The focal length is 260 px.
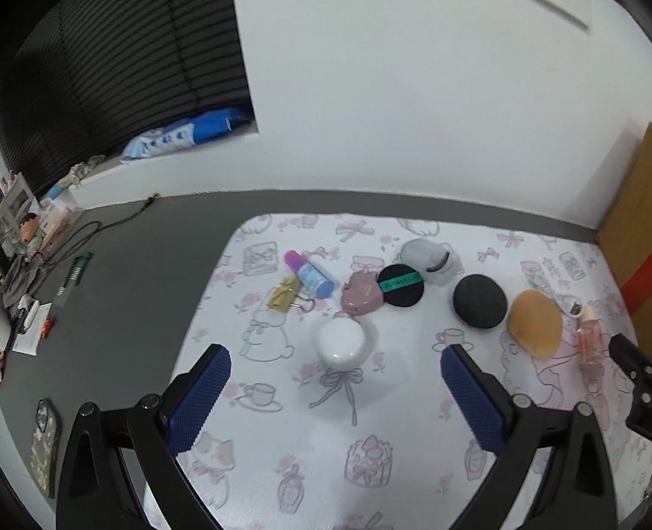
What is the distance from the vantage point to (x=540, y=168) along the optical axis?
0.231 meters

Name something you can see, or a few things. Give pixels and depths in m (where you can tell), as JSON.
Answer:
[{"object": "patterned mat", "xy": [415, 457], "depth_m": 0.136}, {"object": "white jar", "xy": [341, 344], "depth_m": 0.178}, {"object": "phone case", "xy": [44, 449]}, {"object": "gold binder clip", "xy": [285, 294], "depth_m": 0.226}, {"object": "green band", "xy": [400, 283]}, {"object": "purple cap", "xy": [294, 259], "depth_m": 0.241}]

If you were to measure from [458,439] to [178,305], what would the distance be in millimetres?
282

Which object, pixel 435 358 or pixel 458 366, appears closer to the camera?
pixel 458 366

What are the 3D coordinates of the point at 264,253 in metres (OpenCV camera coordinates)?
(-0.065, -0.012, 0.271)

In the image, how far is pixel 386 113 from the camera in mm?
241

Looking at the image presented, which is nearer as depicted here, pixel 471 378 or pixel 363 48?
pixel 471 378

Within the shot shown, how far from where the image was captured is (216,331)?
21.6cm

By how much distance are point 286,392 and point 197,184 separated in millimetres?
335

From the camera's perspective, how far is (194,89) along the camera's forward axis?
0.274 meters

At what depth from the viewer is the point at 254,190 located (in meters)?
0.355

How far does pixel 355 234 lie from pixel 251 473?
24.4 centimetres

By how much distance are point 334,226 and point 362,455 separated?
8.86 inches

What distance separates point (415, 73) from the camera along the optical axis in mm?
197

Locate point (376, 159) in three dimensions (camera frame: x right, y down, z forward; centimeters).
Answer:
(6.0, -12.6, 28.9)

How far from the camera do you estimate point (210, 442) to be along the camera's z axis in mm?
152

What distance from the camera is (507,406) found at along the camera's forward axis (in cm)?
5.7

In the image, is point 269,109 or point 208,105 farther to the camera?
point 208,105
